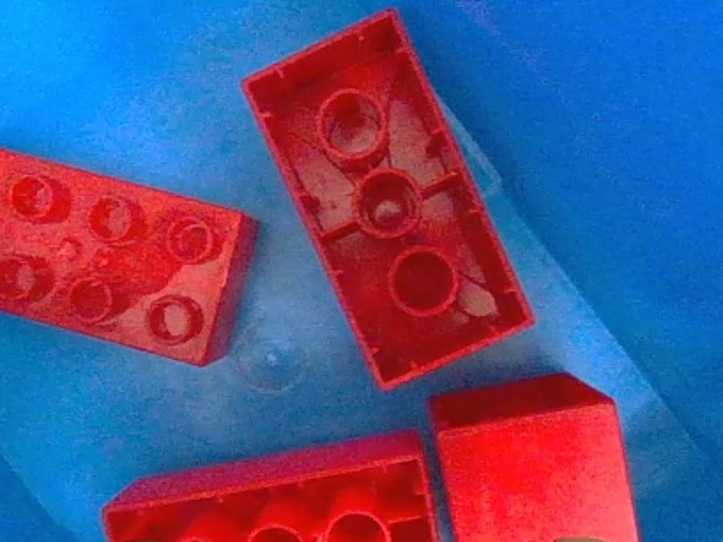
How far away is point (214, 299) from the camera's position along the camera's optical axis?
13.5cm

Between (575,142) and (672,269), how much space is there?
0.075 feet

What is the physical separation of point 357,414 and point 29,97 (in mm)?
103

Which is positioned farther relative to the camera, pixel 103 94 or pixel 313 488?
pixel 103 94

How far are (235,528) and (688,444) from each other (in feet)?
0.32

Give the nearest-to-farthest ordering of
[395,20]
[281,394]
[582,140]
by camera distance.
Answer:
[582,140] → [395,20] → [281,394]

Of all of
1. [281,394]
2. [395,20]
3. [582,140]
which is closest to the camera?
[582,140]

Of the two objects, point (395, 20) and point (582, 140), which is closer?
point (582, 140)

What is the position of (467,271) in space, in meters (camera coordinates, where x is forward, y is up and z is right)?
(0.135, 0.000, 0.020)

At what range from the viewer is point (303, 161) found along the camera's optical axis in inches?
5.49

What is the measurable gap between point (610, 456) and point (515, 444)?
0.054ft

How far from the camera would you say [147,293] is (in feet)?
0.45

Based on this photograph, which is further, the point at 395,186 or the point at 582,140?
the point at 395,186

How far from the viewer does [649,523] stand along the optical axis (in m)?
0.15

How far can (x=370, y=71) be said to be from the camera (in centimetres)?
13.7

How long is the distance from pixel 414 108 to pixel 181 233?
0.05 m

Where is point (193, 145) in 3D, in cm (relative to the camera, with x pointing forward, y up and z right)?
(15.5, 2.8, -3.7)

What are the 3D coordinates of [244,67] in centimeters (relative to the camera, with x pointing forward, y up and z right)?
(15.5, 4.4, -2.6)

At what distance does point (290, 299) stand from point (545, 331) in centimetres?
5.6

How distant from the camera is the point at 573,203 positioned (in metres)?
0.12

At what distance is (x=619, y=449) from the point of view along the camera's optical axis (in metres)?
0.12

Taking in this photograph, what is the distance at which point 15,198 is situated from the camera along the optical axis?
0.444ft

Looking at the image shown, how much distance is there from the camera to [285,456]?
0.15 m
